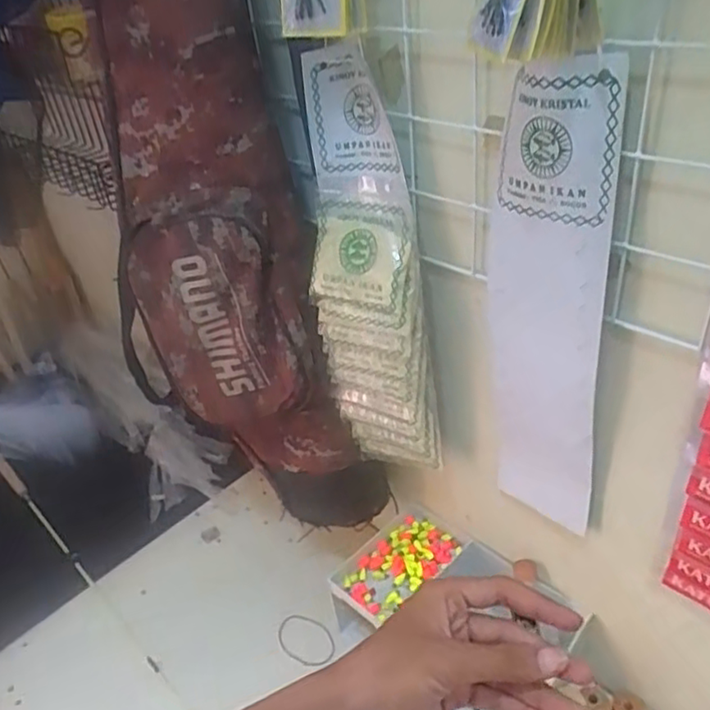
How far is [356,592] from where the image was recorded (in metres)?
0.70

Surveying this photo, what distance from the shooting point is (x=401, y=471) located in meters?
0.77

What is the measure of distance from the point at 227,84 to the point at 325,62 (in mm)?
81

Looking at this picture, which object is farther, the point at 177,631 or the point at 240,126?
the point at 177,631

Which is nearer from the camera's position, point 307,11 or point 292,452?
point 307,11

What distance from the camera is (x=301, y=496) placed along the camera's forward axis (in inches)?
29.89

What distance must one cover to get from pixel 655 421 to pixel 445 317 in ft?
0.62

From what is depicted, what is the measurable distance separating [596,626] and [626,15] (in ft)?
1.75

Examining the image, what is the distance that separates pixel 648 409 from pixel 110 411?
84.2cm

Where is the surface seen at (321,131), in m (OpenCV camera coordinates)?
(-0.027, -0.184, 0.536)

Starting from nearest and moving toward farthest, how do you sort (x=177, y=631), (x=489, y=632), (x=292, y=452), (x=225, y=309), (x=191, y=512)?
(x=489, y=632) < (x=225, y=309) < (x=292, y=452) < (x=177, y=631) < (x=191, y=512)

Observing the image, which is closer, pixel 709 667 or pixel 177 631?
pixel 709 667

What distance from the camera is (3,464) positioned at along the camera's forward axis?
1.03 meters

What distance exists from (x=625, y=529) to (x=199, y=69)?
516 millimetres

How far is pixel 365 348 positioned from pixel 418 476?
23.7 centimetres

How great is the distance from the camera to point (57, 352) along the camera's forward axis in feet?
4.08

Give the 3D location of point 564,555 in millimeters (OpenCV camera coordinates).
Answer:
(199, 190, 616)

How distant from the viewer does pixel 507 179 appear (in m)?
0.43

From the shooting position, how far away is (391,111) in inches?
19.69

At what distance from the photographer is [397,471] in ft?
2.51

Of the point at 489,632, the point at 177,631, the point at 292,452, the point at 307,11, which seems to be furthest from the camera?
the point at 177,631

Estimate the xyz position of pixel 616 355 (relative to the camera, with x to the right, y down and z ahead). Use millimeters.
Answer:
(190, 0, 473)

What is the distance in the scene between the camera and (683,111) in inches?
14.43
